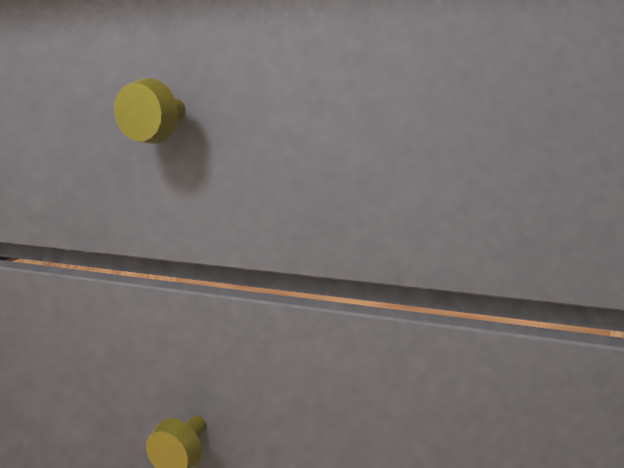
> Does the spot at (162, 247) fall at a range of less than 500 millimeters from the camera? (Y/N)
Y.
> Distance, the spot at (60, 20) to the spot at (162, 247)?
About 118 millimeters apart.
> Is the spot at (97, 4) less than 100 millimeters from the camera? (Y/N)
N.
> How far away from the viewer does the spot at (43, 254) sit?
Close to 342 millimeters.
> Depth-wise, the spot at (60, 20) or the spot at (546, 127): which comes first?
The spot at (546, 127) is closer to the camera.
